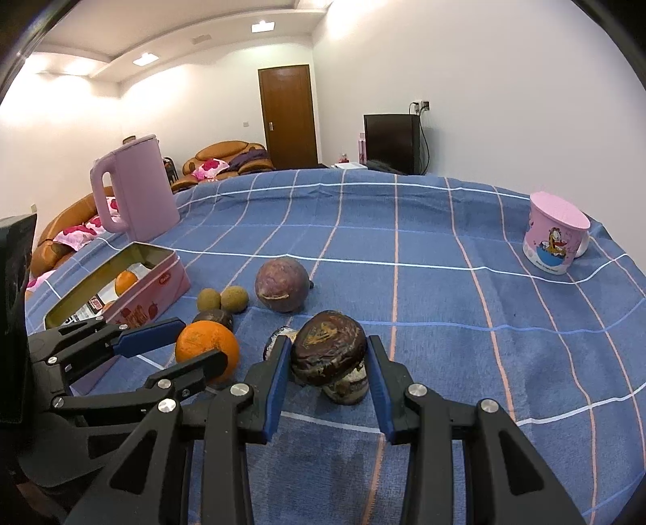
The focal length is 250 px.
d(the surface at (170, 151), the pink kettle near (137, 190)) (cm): 418.8
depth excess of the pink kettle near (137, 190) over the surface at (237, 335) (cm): 16.7
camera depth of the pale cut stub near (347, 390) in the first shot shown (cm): 13.6
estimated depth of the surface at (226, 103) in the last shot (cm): 313.8
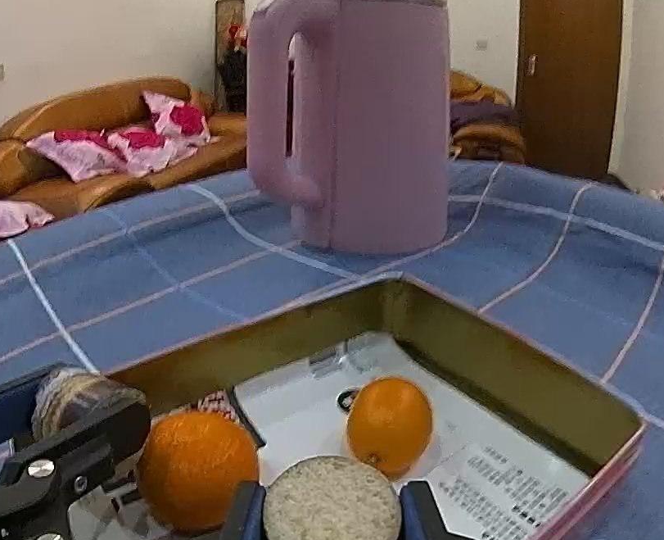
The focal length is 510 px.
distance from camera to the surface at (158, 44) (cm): 345.8
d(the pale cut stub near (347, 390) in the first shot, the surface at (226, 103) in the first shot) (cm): 455.1
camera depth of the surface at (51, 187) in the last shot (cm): 195.1
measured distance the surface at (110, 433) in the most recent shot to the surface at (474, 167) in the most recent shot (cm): 43.3
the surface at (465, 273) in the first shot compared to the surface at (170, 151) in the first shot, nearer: surface at (465, 273) in the first shot
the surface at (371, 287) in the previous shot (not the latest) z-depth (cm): 24.2
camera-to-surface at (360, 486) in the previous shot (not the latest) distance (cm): 10.0
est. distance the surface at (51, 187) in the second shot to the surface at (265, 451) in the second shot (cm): 216.9
